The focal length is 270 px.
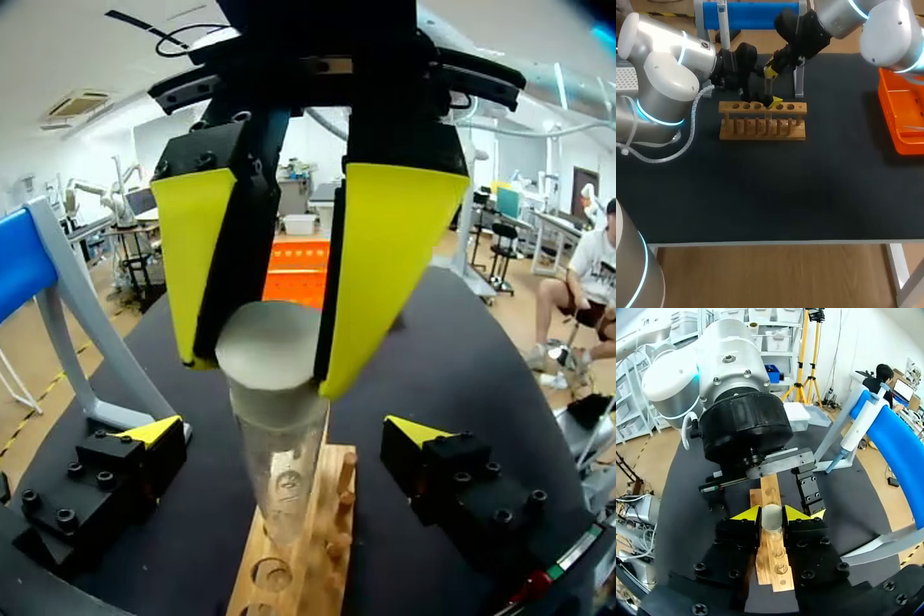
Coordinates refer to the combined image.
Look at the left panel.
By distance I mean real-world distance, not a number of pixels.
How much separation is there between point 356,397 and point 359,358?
260mm

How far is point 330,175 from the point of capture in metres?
4.57

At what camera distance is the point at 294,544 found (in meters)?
0.15

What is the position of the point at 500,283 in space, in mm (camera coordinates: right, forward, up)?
(1887, 2160, 264)

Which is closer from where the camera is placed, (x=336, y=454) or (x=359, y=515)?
(x=359, y=515)

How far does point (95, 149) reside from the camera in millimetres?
3489

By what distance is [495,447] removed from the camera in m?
0.22

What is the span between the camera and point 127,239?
1.95 metres

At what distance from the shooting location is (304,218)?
3535 millimetres

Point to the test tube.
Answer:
(281, 469)

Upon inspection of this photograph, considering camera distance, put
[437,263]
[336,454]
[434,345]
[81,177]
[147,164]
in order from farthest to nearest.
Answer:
1. [147,164]
2. [81,177]
3. [437,263]
4. [434,345]
5. [336,454]

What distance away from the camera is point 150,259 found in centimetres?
224.4

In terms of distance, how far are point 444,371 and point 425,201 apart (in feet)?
1.09

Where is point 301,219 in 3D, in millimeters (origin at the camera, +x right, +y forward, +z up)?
(-78, 3508, 1173)

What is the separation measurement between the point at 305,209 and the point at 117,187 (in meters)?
2.56

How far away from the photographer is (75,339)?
1.66 meters

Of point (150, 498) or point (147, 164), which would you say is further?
point (147, 164)

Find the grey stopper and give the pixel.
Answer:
[269, 345]

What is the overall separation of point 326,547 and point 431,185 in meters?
0.23
